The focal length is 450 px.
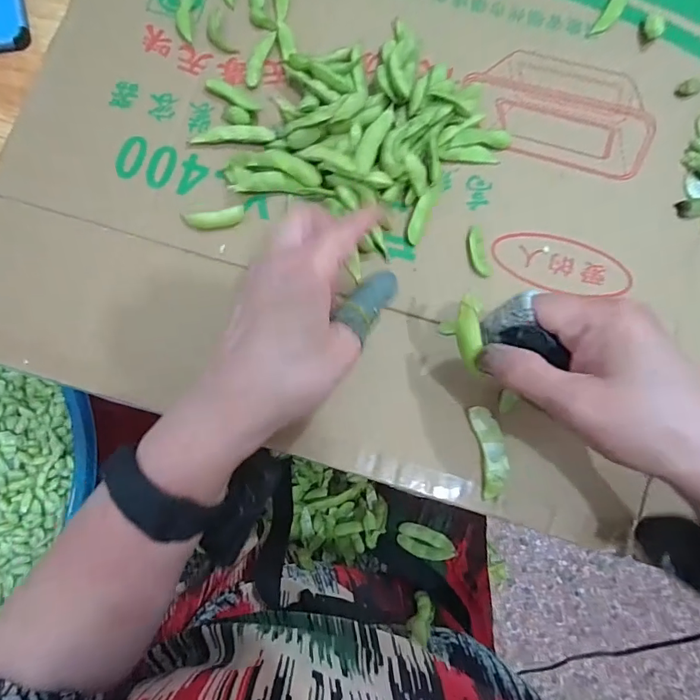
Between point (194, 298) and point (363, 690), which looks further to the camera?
point (194, 298)

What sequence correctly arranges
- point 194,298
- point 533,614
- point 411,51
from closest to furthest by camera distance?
point 194,298 < point 411,51 < point 533,614

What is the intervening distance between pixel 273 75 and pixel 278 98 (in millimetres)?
20

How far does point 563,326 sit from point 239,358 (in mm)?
161

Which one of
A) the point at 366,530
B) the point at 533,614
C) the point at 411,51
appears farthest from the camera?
the point at 533,614

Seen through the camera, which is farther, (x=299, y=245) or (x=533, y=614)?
(x=533, y=614)

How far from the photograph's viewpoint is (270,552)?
1.238 feet

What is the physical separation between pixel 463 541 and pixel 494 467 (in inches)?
8.83

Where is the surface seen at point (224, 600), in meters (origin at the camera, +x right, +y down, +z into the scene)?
(-0.111, 0.220, 0.374)

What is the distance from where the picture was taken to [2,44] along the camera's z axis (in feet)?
1.093

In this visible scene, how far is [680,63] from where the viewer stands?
0.380 m

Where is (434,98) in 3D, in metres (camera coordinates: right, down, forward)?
(0.055, -0.174, 0.337)

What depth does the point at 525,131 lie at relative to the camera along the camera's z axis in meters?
0.368

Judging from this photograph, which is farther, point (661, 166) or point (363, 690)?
point (661, 166)

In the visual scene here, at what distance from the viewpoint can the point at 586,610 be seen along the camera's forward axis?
0.959 m

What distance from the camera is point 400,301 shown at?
32.6 cm

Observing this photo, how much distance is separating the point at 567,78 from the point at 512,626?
97.6cm

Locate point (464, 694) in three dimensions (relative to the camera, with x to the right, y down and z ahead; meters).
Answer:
(0.066, 0.202, 0.262)

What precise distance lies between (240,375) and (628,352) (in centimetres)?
17.8

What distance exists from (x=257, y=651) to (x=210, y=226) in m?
0.277

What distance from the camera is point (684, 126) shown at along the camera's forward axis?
1.217 feet

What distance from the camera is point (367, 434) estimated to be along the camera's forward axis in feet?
1.001

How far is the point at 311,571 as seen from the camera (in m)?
0.427
